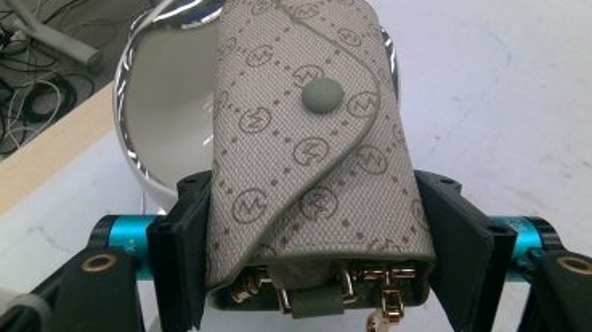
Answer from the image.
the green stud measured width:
1.1cm
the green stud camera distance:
8.7cm
